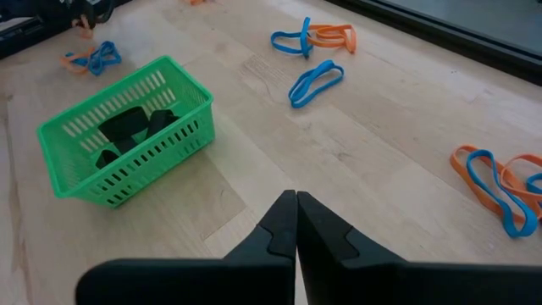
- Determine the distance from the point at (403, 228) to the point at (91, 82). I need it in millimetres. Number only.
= 451
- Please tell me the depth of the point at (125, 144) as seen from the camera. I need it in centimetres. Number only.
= 28.9
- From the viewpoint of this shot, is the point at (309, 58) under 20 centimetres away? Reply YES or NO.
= NO
